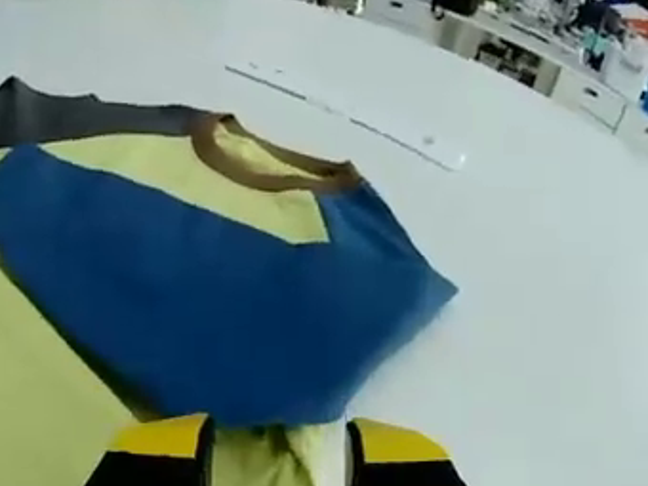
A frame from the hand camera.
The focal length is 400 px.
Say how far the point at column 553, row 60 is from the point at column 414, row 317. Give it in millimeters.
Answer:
2146 millimeters
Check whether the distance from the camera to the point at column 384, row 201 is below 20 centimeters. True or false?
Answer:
false
